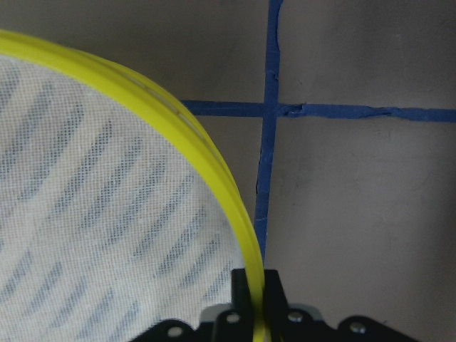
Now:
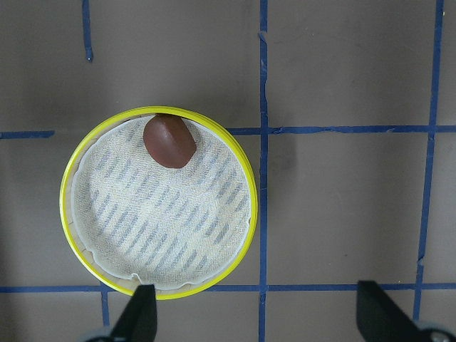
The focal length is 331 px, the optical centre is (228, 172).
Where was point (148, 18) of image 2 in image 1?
out of view
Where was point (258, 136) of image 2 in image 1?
[259, 120]
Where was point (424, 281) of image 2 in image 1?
out of view
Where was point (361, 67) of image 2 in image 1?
out of view
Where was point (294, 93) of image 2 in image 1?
[334, 37]
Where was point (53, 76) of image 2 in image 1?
out of view
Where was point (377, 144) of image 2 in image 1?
out of view
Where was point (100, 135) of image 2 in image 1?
out of view
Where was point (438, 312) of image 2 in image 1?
out of view
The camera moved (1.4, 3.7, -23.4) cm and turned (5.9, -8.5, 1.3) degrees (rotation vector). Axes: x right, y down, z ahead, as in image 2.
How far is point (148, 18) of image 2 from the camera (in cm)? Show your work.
Same point in image 1: out of view, so can't triangulate
Depth ≈ 44.5 cm
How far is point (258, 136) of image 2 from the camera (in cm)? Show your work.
Same point in image 1: (259, 120)
Lens distortion: small
Corrected for the turn = (259, 120) rotated by (-5.9, 8.5, -1.3) degrees = (308, 152)
Shift in x = 308 − 258 = 50 px
Pixels from centre = 308 − 228 = 80 px
Depth = (focal length × move right − pixels from centre × move ahead) ÷ shift = (331 × 1.4 − 80 × (-23.4)) ÷ 50 = (463.4 − (-1872)) ÷ 50 = 2335.4 ÷ 50 = 46.7 cm
